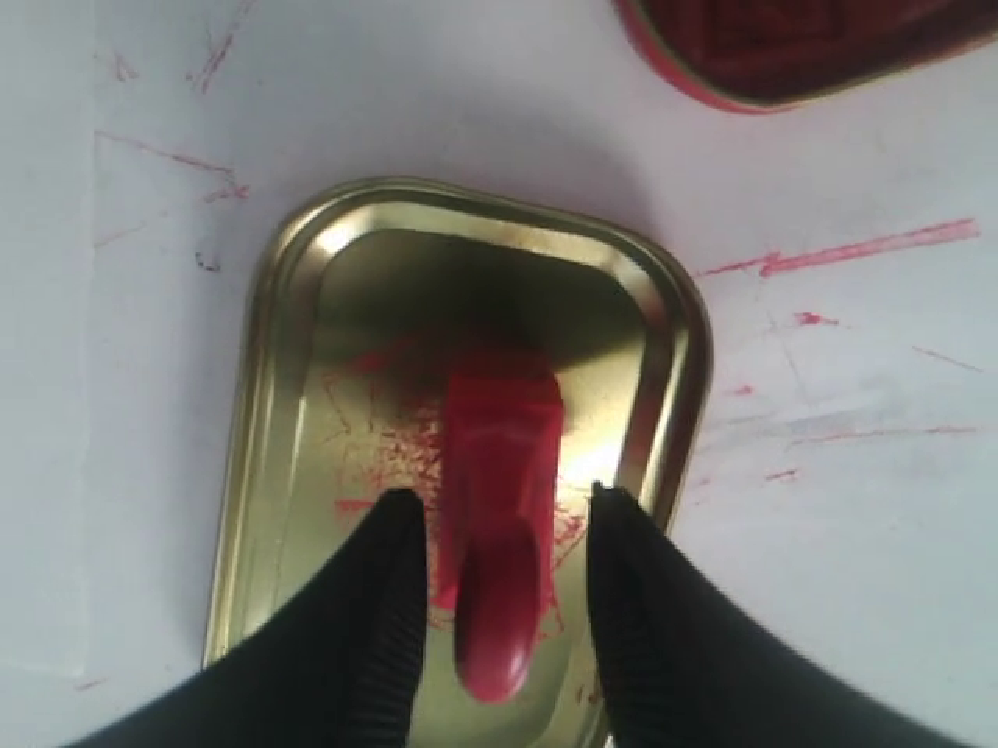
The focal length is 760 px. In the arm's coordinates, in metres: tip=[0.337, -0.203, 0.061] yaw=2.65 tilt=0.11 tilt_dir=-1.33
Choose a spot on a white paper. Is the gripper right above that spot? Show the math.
White paper: at (47, 35)
Going straight down, the gripper lands at: (507, 543)
Offset right in the picture: about -0.082 m
Offset up in the picture: about 0.077 m
Picture right, in the arm's axes = (cos(yaw), sin(yaw)) = (cos(2.65), sin(2.65)) = (-0.882, 0.472)
Picture up, in the arm's axes = (-sin(yaw), cos(yaw)) = (-0.472, -0.882)
Move = offset right * picture right + offset up * picture up = -0.082 * (-0.882, 0.472) + 0.077 * (-0.472, -0.882) = (0.036, -0.107) m
Target = tip + move = (0.337, -0.203) + (0.036, -0.107) = (0.373, -0.310) m
Distance to move = sqrt(0.036^2 + (-0.107)^2) = 0.113 m
Lined up (within 0.02 m)? 0.113 >= 0.02, so no
